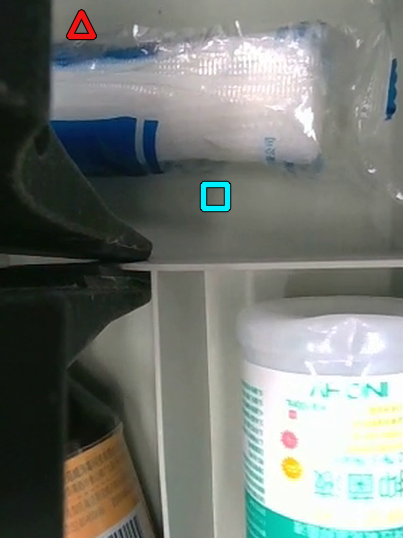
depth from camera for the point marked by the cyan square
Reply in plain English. 14.9 centimeters from the camera.
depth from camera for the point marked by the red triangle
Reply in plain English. 16.0 centimeters from the camera.
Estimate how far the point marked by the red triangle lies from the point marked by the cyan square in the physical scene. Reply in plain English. ~6.6 centimeters
